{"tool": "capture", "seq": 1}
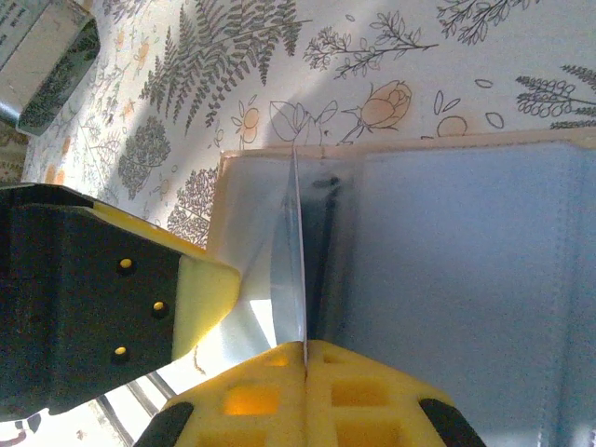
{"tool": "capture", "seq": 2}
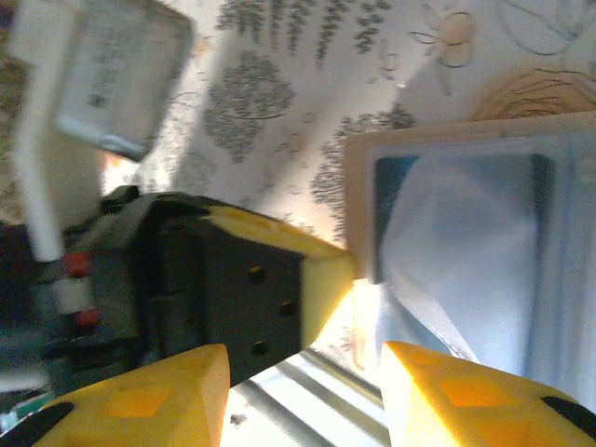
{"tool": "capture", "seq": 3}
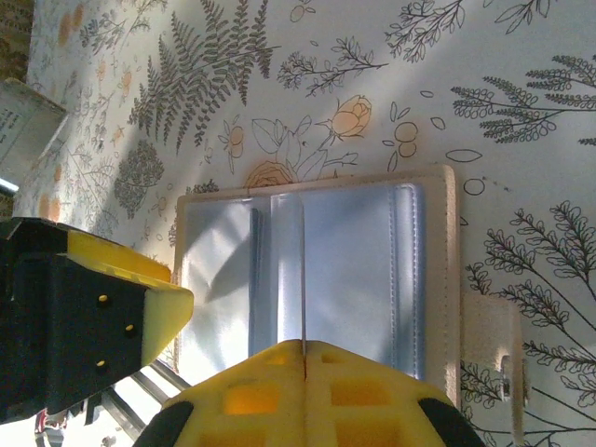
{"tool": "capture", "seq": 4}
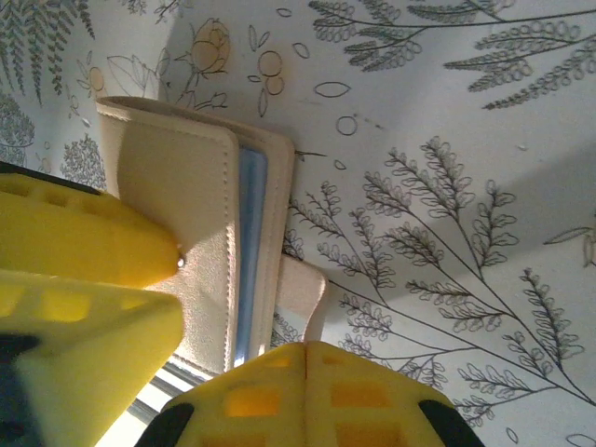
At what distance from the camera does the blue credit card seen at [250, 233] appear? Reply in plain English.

From the look of it, the blue credit card seen at [250, 233] is 0.120m from the camera.

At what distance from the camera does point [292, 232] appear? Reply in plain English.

Measured from the camera, point [292, 232] is 0.127m away.

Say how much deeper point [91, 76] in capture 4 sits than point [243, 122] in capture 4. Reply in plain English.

The distance from the camera to point [91, 76] in capture 4 minus the distance to point [243, 122] in capture 4 comes out to 0.040m.

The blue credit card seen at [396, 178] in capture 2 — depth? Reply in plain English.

The camera sees the blue credit card seen at [396, 178] in capture 2 at a depth of 0.139m.

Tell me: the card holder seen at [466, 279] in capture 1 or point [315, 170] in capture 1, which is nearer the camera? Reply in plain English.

Looking at the card holder seen at [466, 279] in capture 1 and point [315, 170] in capture 1, the camera sits closer to the card holder seen at [466, 279] in capture 1.

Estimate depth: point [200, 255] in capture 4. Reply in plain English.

From the lens, point [200, 255] in capture 4 is about 0.126m away.

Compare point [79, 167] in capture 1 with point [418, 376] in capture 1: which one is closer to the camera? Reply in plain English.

Between point [79, 167] in capture 1 and point [418, 376] in capture 1, the one more in the foreground is point [418, 376] in capture 1.

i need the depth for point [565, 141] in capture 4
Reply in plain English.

The distance from the camera to point [565, 141] in capture 4 is 0.079m.

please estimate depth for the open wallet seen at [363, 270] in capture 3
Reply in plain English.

From the lens, the open wallet seen at [363, 270] in capture 3 is about 0.133m away.

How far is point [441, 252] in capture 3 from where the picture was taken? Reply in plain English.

The distance between the lens and point [441, 252] in capture 3 is 0.123m.

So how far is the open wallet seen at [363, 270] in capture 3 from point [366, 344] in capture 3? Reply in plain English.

Measured point to point, the open wallet seen at [363, 270] in capture 3 and point [366, 344] in capture 3 are 0.027m apart.

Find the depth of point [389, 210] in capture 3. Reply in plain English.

The photo places point [389, 210] in capture 3 at a depth of 0.128m.

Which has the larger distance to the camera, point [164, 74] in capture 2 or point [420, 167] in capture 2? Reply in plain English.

Depth comparison of point [164, 74] in capture 2 and point [420, 167] in capture 2: the farther is point [420, 167] in capture 2.

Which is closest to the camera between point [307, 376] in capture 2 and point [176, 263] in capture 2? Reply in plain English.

Of point [307, 376] in capture 2 and point [176, 263] in capture 2, the lower depth value goes to point [176, 263] in capture 2.

